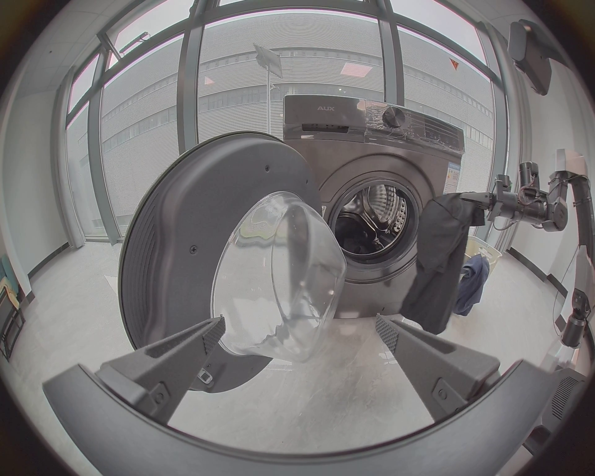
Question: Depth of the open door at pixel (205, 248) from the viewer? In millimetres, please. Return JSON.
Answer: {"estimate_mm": 134}

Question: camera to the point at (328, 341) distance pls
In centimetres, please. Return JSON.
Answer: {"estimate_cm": 59.2}

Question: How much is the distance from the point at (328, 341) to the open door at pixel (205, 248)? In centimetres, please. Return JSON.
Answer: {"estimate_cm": 65.9}

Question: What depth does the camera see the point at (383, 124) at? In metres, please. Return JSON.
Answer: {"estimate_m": 0.335}

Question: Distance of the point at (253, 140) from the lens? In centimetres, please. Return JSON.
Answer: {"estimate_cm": 16.7}

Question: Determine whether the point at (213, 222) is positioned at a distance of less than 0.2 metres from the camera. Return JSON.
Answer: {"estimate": true}

